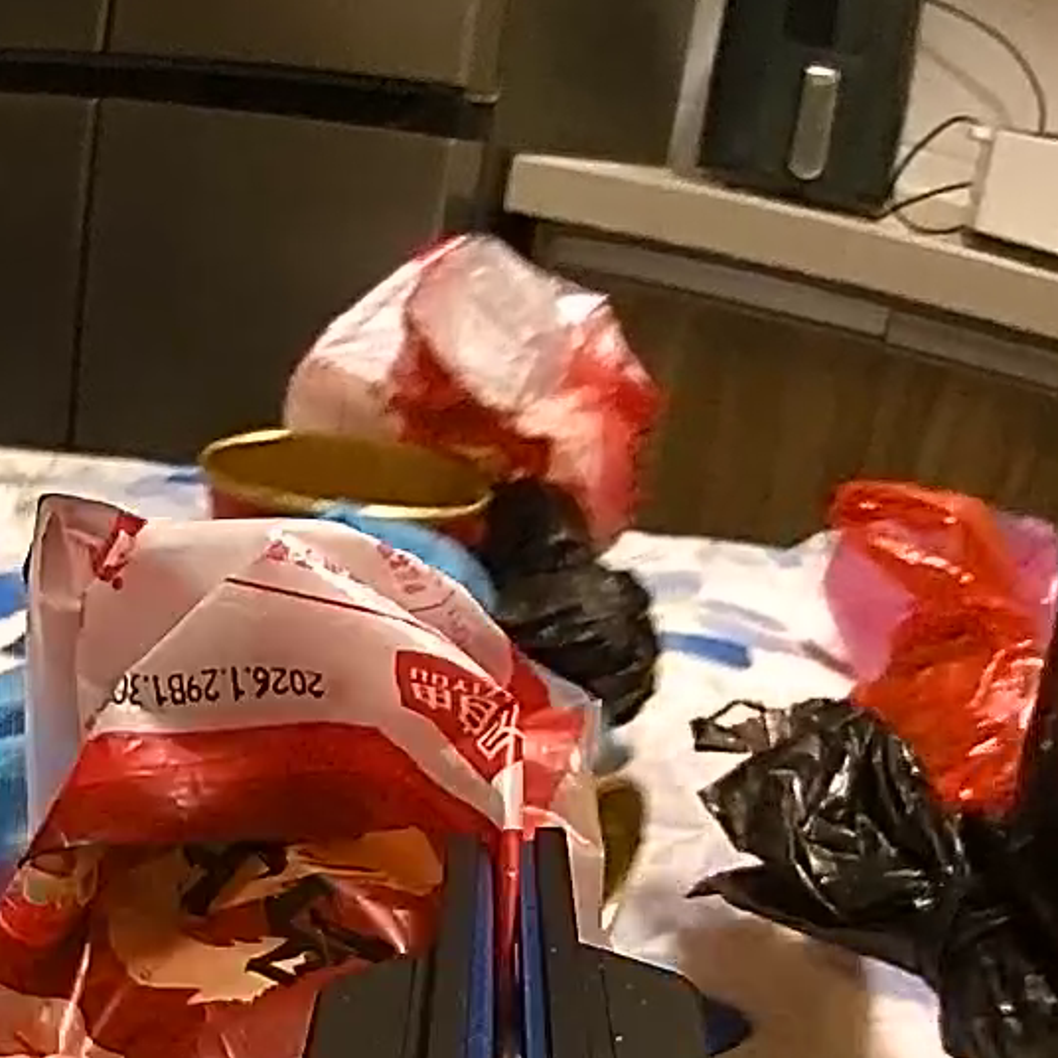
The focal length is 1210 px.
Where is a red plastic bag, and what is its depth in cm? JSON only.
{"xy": [470, 354], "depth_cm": 33.0}
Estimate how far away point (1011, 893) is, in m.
0.202
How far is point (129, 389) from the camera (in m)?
1.062
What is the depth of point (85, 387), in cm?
108.0
